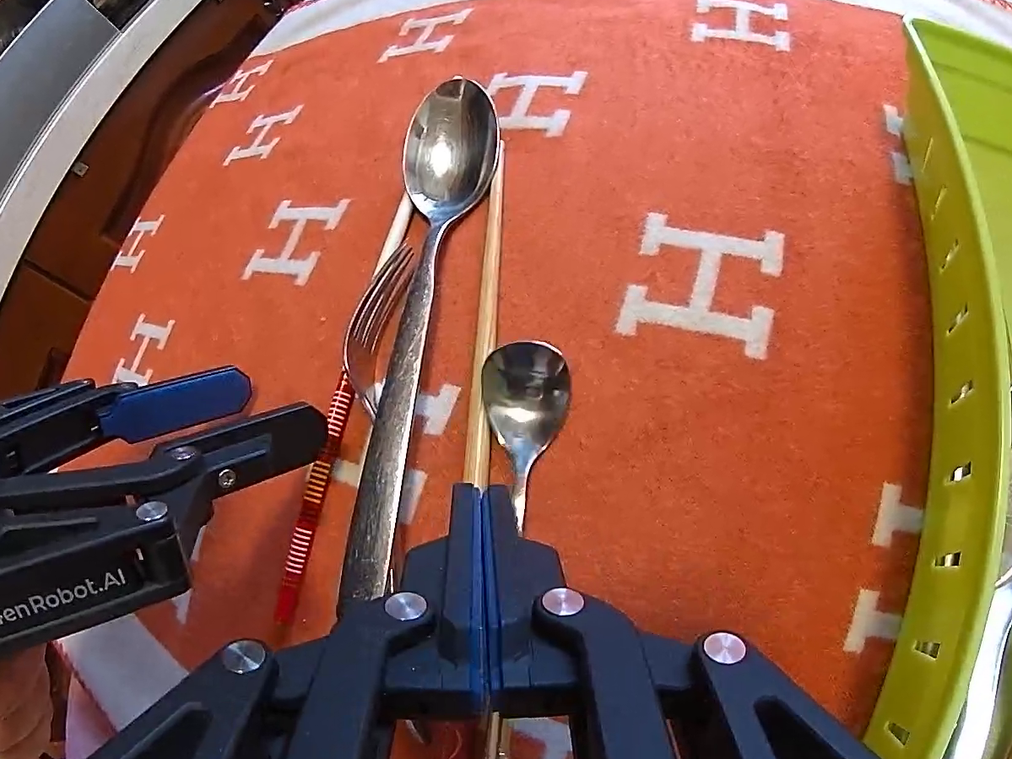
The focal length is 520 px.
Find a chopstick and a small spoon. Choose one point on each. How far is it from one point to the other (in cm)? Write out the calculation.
Chopstick: at (482, 321), depth ≈ 16.4 cm
Small spoon: at (526, 387), depth ≈ 14.7 cm
Gap across the image ≈ 2.4 cm
Depth gap = 16.4 - 14.7 = 1.7 cm
Total distance = sqrt(gap across the image^2 + depth gap^2) = sqrt(2.4^2 + 1.7^2) = 2.9 cm
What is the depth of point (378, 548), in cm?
14.0
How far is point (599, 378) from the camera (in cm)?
14.6
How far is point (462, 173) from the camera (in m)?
0.182
